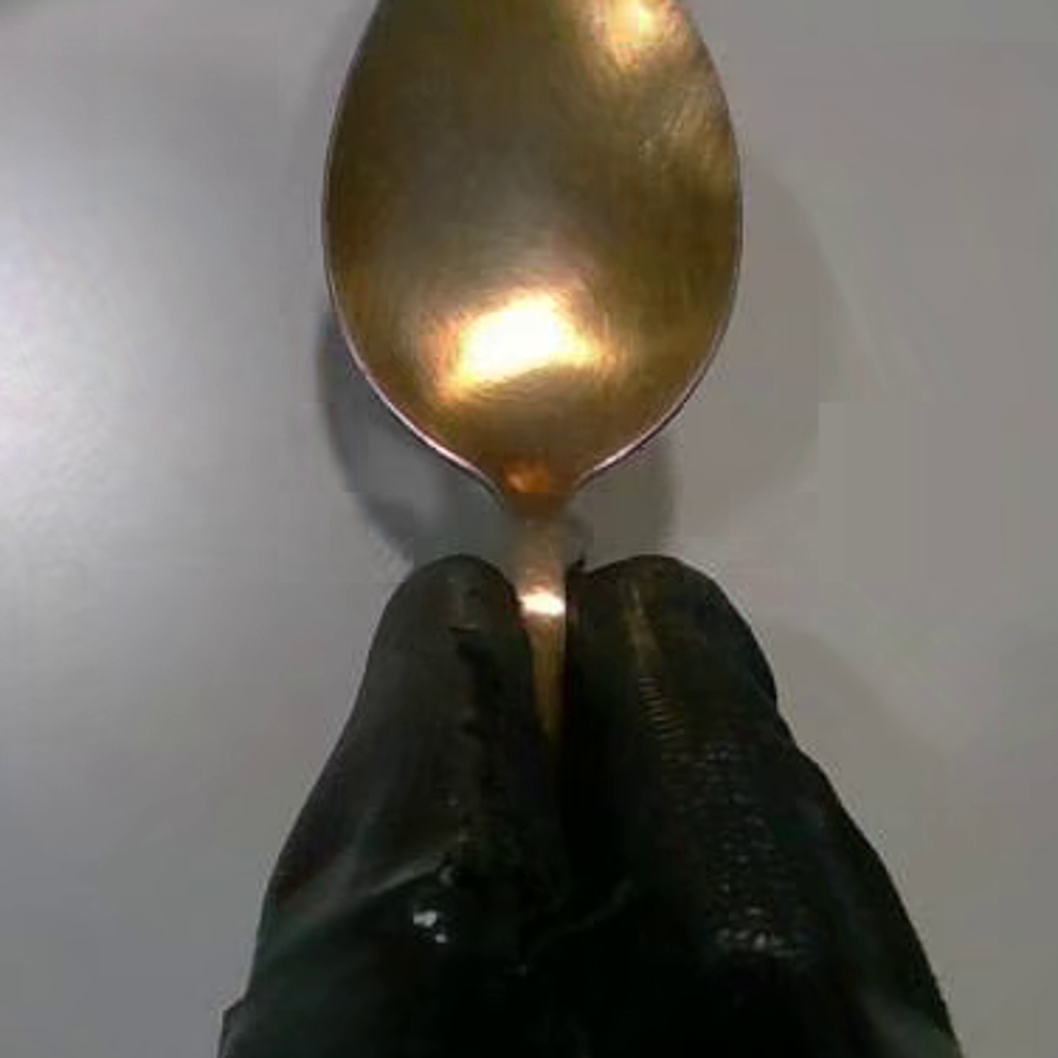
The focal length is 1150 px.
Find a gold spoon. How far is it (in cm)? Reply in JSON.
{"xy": [530, 158], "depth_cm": 11.2}
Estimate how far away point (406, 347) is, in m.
0.111
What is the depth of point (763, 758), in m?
0.069
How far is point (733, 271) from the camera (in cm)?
11.1
